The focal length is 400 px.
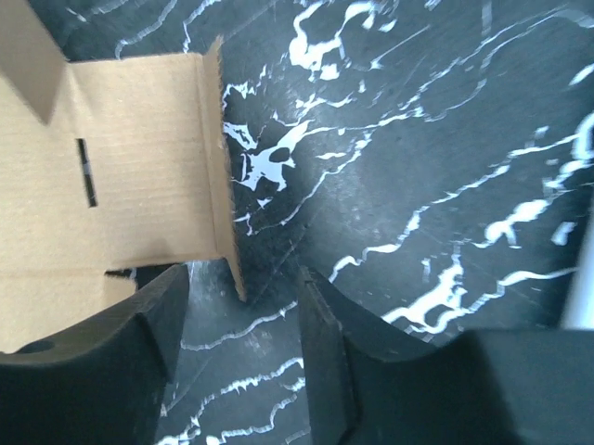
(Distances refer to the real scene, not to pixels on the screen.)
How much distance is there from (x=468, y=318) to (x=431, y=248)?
0.040 metres

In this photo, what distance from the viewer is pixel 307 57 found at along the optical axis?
0.176m

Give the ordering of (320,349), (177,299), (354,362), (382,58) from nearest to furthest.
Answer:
1. (354,362)
2. (320,349)
3. (177,299)
4. (382,58)

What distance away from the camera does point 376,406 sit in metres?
0.057

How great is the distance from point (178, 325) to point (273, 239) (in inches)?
2.85

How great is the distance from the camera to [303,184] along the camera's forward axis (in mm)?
186

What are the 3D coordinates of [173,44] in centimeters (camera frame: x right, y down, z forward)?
(-5.4, -7.8, 17.2)

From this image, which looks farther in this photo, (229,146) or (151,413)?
(229,146)

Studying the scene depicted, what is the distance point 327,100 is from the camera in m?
0.180

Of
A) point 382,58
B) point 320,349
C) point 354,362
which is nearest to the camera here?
point 354,362

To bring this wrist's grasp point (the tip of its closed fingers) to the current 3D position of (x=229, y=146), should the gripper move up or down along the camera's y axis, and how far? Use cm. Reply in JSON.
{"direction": "up", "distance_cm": 5.4}

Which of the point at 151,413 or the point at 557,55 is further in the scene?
the point at 557,55

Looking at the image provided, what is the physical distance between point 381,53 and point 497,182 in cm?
7.8

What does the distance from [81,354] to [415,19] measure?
0.582 feet

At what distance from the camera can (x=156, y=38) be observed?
171 mm

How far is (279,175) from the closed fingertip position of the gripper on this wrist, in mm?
56

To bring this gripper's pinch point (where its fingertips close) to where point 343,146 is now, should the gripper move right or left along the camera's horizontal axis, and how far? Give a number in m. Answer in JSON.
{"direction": "right", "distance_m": 0.042}

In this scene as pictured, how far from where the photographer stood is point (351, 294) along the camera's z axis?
0.196m

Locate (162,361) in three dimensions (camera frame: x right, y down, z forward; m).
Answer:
(-0.037, 0.038, 0.106)

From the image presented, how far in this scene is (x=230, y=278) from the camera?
0.192 metres

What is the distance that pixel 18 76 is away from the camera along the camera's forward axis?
5.28 inches

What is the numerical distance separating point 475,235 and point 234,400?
0.144 m

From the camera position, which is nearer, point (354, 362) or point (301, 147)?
point (354, 362)

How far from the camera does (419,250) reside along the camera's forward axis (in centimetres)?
19.3

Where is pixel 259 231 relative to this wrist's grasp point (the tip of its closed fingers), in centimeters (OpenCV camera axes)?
(0.3, -1.5, 4.1)

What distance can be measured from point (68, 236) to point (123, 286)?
3.4cm

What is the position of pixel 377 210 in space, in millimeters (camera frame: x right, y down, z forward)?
(36, -5, 189)
